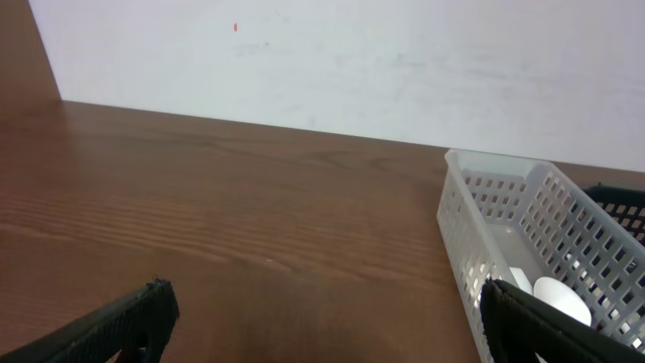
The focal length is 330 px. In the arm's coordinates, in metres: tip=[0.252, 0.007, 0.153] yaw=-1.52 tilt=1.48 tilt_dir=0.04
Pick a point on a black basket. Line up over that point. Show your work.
Black basket: at (621, 202)
Going straight down, the gripper lands: below the image
Error right in the image ≈ 0.338 m
Error up in the image ≈ 0.230 m
Image right, in the arm's axes = (cos(yaw), sin(yaw)) = (cos(-1.52), sin(-1.52)) = (0.051, -0.999)
Image up, in the arm's axes = (-sin(yaw), cos(yaw)) = (0.999, 0.051)
Move = error right × image right + error up × image up = 0.338 × (0.051, -0.999) + 0.230 × (0.999, 0.051) = (0.247, -0.326) m
Target = tip + move = (0.252, 0.007) + (0.247, -0.326) = (0.499, -0.319) m
Length of the move = √(0.247² + (-0.326)²) = 0.409 m
Lined up to begin with (within 0.02 m)? 0.409 ≥ 0.02, so no
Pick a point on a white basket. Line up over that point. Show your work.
White basket: at (520, 220)
Going straight down, the gripper lands: below the image
Error right in the image ≈ 0.261 m
Error up in the image ≈ 0.259 m
Image right, in the arm's axes = (cos(yaw), sin(yaw)) = (cos(-1.52), sin(-1.52)) = (0.051, -0.999)
Image up, in the arm's axes = (-sin(yaw), cos(yaw)) = (0.999, 0.051)
Move = error right × image right + error up × image up = 0.261 × (0.051, -0.999) + 0.259 × (0.999, 0.051) = (0.272, -0.248) m
Target = tip + move = (0.252, 0.007) + (0.272, -0.248) = (0.524, -0.241) m
Length of the move = √(0.272² + (-0.248)²) = 0.368 m
Lined up to begin with (within 0.02 m)? 0.368 ≥ 0.02, so no
